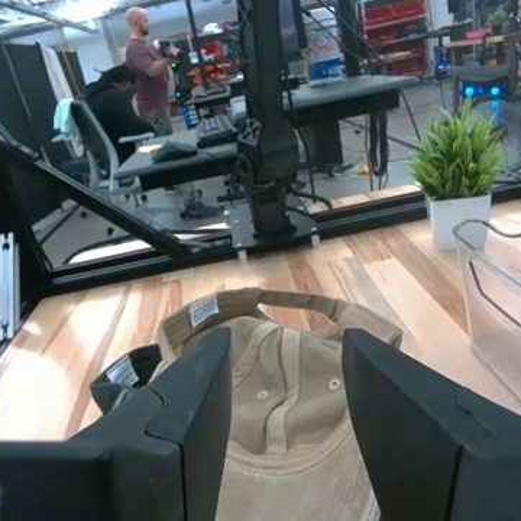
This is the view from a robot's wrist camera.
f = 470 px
gripper cam: up or down to line up with the hat?
Answer:
down
Is the hat right of the gripper or left of it?
Answer:
right
how much further does the gripper need to advance to be level with the hat
Answer in mm. Digits only.
Answer:
112
